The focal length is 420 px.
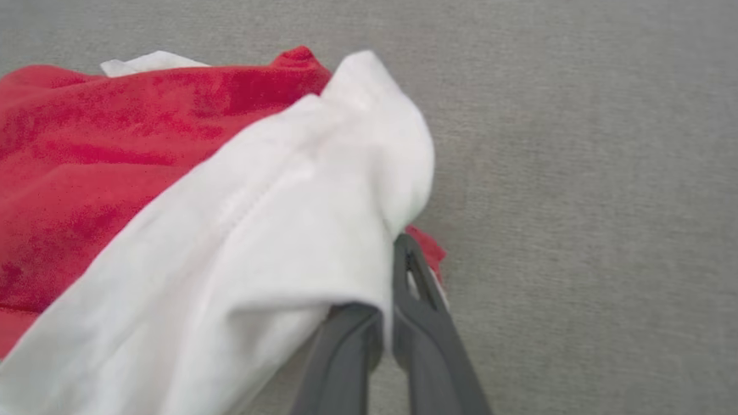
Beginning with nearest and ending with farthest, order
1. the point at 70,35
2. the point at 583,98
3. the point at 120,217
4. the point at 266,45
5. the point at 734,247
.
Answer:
1. the point at 120,217
2. the point at 734,247
3. the point at 583,98
4. the point at 266,45
5. the point at 70,35

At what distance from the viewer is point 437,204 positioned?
0.21m

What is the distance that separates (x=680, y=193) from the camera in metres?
0.20

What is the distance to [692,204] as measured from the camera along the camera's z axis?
201mm

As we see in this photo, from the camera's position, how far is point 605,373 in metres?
0.17

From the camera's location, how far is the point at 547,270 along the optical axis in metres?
0.19

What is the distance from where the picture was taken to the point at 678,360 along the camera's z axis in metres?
0.17

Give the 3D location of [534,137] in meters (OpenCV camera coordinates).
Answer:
(0.091, -0.039, 0.225)

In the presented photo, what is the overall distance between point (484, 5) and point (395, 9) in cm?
6.0

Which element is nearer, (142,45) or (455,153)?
(455,153)

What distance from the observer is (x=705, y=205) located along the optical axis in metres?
0.20

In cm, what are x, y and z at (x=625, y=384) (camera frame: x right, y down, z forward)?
(11.1, 7.7, 17.0)

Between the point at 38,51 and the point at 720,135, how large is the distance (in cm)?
45.6

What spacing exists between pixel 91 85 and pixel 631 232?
26.5cm

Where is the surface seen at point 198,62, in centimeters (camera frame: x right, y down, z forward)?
(-11.4, -9.7, 27.9)

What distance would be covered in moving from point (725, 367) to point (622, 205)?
8.4cm

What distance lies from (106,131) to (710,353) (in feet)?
0.95

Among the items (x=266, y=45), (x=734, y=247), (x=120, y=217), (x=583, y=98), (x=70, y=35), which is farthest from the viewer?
(x=70, y=35)

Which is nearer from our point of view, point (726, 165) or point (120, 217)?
point (120, 217)

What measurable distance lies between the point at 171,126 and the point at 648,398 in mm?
246

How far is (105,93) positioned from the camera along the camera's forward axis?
0.19 meters

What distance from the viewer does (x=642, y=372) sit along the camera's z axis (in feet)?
0.56
